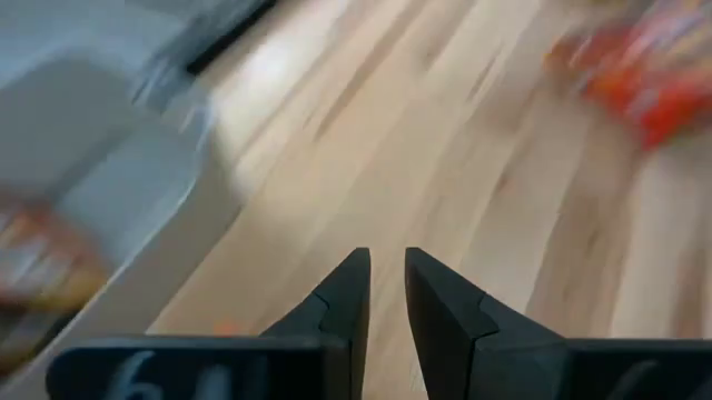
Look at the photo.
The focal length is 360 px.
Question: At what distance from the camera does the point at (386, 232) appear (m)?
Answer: 0.242 m

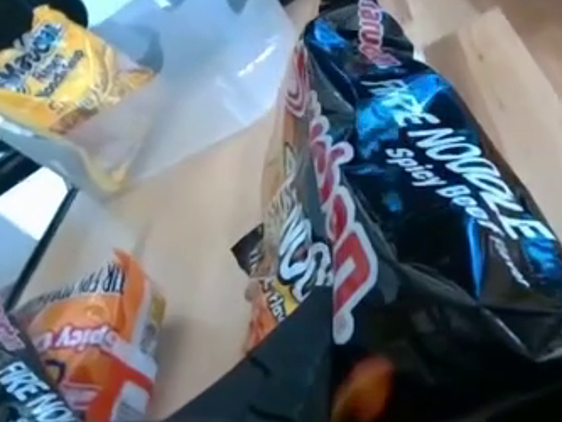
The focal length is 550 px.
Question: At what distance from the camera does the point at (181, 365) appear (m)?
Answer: 0.234 m

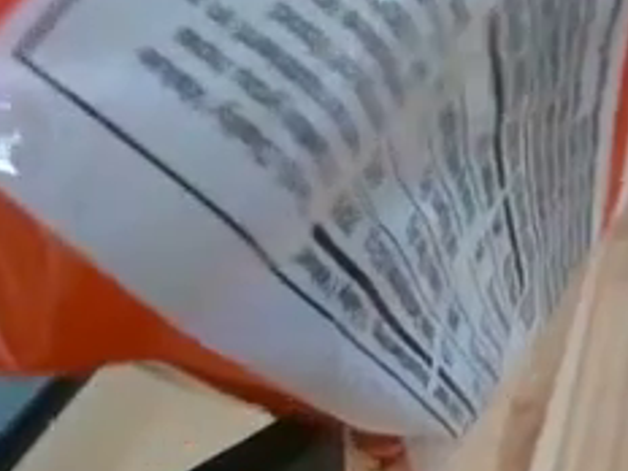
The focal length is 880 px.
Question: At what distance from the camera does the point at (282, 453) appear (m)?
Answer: 0.088 m

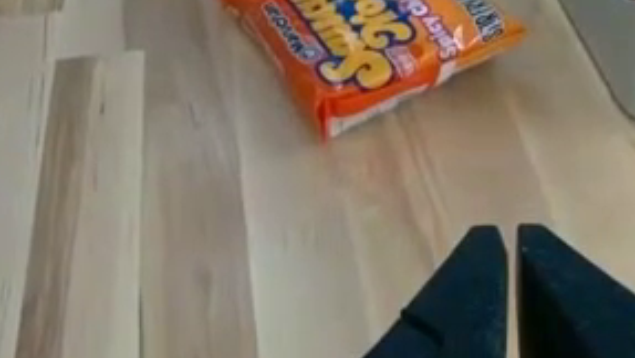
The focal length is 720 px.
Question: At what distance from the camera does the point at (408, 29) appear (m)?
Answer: 0.343 m

